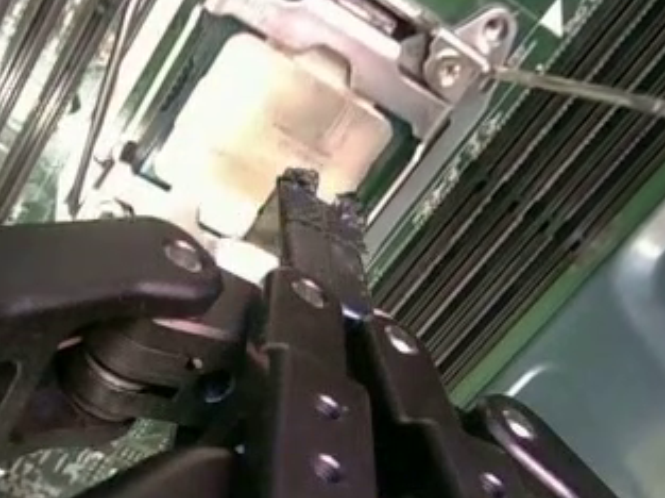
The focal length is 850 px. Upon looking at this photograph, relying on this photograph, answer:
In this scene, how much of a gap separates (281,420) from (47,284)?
0.099ft

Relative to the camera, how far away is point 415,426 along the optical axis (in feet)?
0.341

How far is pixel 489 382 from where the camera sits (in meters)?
0.235

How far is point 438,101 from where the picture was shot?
0.622 feet

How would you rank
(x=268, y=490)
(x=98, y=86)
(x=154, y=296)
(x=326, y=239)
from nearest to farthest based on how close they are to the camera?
(x=268, y=490)
(x=154, y=296)
(x=326, y=239)
(x=98, y=86)

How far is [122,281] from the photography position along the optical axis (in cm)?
10.0

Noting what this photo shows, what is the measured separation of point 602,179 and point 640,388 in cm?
5.0

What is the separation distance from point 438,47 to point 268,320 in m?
0.097

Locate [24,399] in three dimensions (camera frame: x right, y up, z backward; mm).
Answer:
(-36, -18, -96)

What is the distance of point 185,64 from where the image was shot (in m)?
0.183

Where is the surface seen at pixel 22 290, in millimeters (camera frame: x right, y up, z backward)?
(-33, -4, -88)

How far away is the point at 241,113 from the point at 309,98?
1.5 centimetres

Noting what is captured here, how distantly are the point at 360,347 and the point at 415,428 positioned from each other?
0.080 ft

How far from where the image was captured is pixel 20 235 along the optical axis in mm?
97

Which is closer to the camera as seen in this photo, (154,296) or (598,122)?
(154,296)

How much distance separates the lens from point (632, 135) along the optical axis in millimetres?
206

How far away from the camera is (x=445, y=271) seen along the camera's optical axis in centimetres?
21.7

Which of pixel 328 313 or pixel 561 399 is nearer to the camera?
pixel 328 313

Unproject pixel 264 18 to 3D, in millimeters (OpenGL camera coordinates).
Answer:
(-14, 47, -177)

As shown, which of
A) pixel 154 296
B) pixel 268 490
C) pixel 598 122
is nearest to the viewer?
pixel 268 490

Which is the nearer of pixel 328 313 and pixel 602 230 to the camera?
pixel 328 313

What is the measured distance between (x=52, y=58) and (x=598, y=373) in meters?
0.146

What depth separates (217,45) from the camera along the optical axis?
0.592ft
